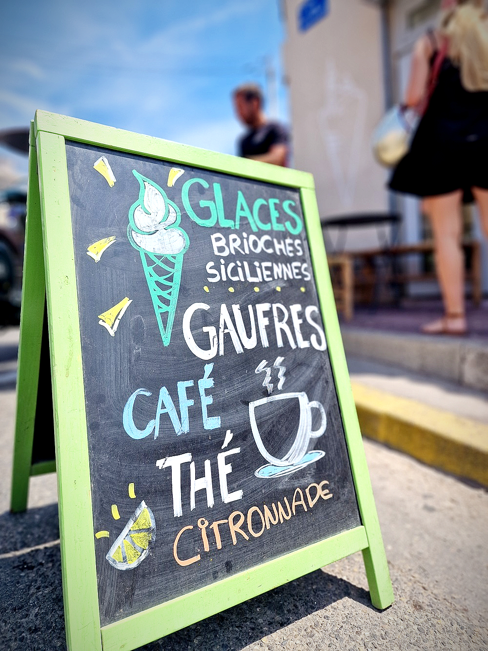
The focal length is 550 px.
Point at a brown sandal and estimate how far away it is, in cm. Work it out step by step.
Pixel: (447, 325)
Endpoints: (420, 329), (465, 322)
Span in the image = sqrt((465 - 420)**2 + (329 - 322)**2) = 46 px
Actual span ~ 19.0 cm
Depth = focal length * actual span / span in the image = 550 * 19.0 / 46 = 227.2 cm
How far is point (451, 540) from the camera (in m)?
1.257
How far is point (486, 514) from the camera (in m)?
1.357
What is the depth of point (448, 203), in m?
2.279
